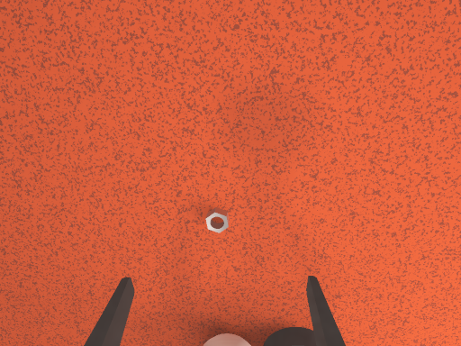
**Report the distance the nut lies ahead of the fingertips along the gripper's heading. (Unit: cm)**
Roughly 10 centimeters.

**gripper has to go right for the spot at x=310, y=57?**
Yes.

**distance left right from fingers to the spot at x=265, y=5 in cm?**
2 centimeters right.

